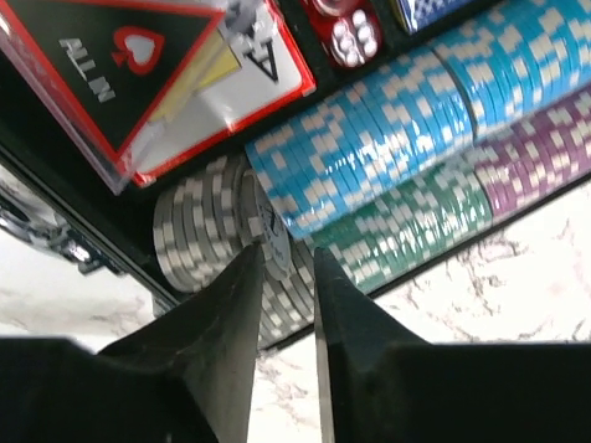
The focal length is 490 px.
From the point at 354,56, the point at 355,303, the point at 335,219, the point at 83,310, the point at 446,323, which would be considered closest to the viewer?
the point at 355,303

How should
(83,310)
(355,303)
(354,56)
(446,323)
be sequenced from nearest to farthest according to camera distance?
1. (355,303)
2. (354,56)
3. (83,310)
4. (446,323)

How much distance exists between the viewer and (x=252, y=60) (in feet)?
0.452

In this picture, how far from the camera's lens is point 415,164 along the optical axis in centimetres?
15.6

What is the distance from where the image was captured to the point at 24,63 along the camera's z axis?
0.115 metres

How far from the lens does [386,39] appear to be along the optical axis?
148 millimetres

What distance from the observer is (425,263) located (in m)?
0.207

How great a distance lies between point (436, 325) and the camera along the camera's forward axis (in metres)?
0.310

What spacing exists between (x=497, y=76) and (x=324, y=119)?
0.054 meters

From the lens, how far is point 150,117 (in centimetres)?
13.2

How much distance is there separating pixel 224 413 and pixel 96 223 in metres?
0.089

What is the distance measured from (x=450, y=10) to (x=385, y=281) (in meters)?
0.100

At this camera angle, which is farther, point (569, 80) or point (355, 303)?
point (569, 80)

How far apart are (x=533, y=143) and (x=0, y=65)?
0.550 feet

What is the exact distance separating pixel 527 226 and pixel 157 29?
0.758ft

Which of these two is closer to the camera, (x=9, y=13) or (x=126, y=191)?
(x=9, y=13)

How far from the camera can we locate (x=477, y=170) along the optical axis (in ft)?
0.569

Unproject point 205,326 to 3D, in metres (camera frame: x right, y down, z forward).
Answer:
(-0.016, 0.018, 0.086)

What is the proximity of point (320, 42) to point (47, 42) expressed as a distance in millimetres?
74

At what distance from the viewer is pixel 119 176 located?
142 millimetres

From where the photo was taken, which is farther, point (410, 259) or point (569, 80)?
point (410, 259)

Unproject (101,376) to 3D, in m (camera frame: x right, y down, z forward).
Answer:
(-0.015, 0.012, 0.039)

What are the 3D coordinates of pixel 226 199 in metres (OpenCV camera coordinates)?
(-0.021, -0.007, 0.153)
